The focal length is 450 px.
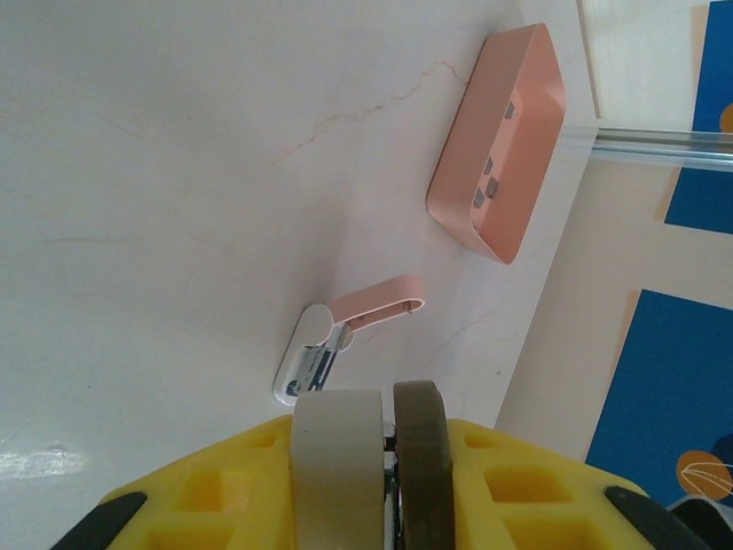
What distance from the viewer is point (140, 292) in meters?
0.20

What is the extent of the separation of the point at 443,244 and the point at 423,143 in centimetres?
10.1

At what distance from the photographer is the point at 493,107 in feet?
1.14

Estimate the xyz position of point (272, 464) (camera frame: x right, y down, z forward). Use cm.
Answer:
(-1.5, 3.0, 7.1)

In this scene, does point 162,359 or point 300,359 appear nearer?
point 162,359

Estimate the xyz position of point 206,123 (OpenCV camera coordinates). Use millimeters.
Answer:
(-72, -68, 201)

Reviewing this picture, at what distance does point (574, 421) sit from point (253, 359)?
594 mm

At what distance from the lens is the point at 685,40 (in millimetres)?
537

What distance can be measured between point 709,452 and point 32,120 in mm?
778

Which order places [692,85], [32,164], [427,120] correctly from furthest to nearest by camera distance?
[692,85], [427,120], [32,164]

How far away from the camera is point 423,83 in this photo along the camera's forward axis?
0.32 meters

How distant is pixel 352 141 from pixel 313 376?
0.15 meters

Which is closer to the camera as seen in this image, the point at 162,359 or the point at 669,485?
the point at 162,359

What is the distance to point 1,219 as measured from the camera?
15.1cm

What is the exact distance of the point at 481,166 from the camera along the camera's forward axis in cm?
33.6

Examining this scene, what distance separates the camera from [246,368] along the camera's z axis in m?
0.26

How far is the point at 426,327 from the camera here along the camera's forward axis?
421 mm

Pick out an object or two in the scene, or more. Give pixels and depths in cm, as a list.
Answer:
- stapler [316,360]: 27.5 cm
- table [172,172]: 19.4 cm
- salmon-pink tray [458,172]: 34.7 cm
- staples [389,450]: 7.7 cm
